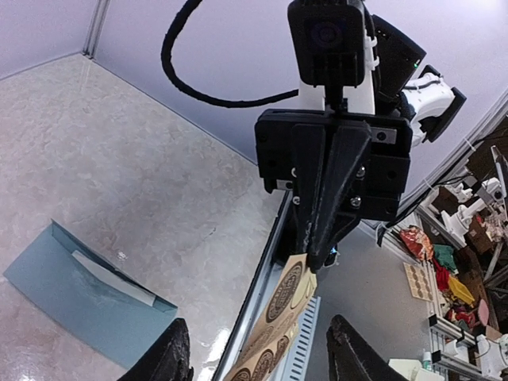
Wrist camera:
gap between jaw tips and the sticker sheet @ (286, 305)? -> Roughly 1.6 centimeters.
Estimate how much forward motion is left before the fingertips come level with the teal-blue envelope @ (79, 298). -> Roughly 13.8 centimeters.
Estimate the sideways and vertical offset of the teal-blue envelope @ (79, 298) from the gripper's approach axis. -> Left 22.0 centimeters; down 16.0 centimeters.
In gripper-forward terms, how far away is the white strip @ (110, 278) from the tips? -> Roughly 18.0 centimeters.
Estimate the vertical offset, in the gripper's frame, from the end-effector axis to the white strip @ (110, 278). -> Down 16.0 centimeters.
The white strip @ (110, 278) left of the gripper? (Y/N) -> Y.
